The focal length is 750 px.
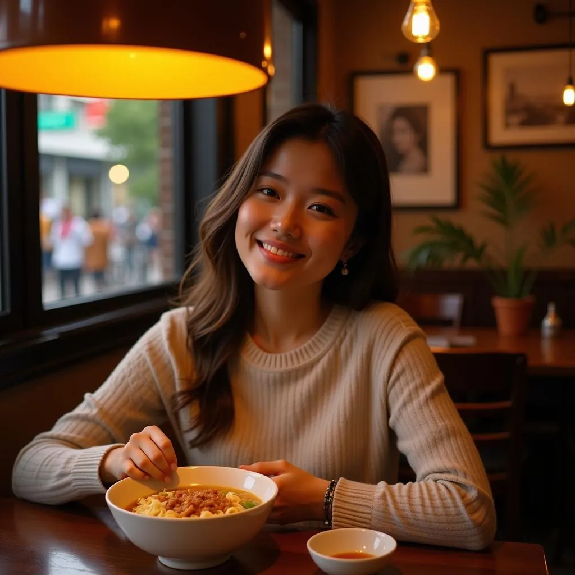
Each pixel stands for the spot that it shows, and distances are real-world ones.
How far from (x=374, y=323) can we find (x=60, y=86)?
0.77m

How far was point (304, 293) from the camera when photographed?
1.58 meters

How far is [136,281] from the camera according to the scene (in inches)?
411

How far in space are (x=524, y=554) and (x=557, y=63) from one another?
158 inches

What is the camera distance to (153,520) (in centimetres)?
98

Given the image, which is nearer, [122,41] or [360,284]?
[122,41]

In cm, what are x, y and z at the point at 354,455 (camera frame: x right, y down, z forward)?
(13, 33, 148)

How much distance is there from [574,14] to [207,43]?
425cm

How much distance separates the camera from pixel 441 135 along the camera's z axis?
4.75m

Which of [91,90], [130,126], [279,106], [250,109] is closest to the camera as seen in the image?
[91,90]

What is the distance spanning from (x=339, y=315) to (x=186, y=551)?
27.5 inches

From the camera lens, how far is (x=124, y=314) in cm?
221

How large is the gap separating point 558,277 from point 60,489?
3797 millimetres

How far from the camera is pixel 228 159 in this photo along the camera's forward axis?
10.5ft

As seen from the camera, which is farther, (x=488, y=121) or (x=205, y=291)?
(x=488, y=121)

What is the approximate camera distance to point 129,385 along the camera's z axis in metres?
1.54

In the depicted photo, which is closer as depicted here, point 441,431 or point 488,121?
point 441,431

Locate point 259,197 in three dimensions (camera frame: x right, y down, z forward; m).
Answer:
(-0.05, -0.18, 1.46)

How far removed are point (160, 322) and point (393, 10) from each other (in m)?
3.79

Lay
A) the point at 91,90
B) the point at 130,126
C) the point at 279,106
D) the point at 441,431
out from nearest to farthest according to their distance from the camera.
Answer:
the point at 91,90 → the point at 441,431 → the point at 279,106 → the point at 130,126

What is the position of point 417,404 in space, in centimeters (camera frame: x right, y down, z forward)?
(24, 22, 139)

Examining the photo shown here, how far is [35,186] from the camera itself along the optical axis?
1821 millimetres

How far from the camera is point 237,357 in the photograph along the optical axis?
1.57m
